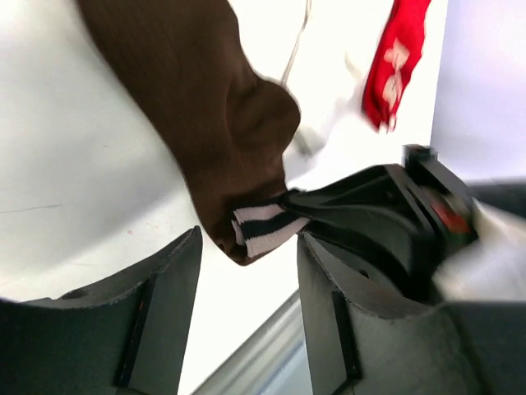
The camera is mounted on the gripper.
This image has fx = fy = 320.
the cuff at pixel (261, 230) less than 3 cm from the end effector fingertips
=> No
